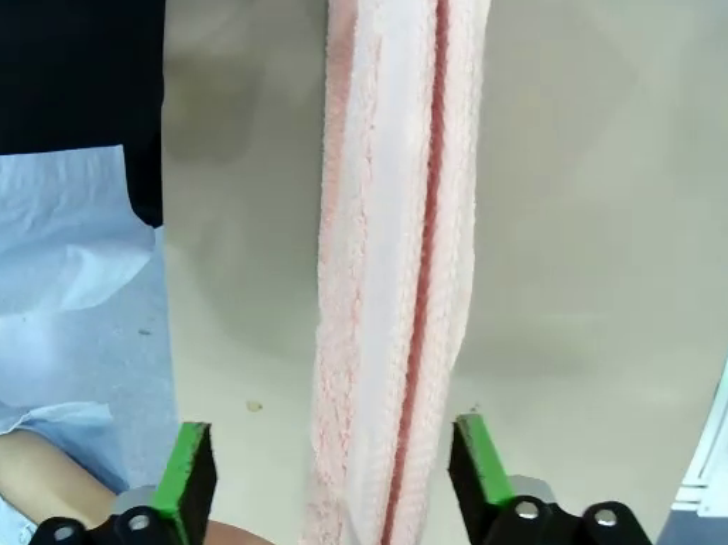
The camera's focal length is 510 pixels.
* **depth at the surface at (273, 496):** 0.568m
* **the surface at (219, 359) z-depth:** 0.535m
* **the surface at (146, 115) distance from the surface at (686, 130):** 0.518m
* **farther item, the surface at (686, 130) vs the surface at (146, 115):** the surface at (146, 115)
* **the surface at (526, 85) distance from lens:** 0.412m
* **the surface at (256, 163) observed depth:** 0.475m
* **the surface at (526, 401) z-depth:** 0.480m
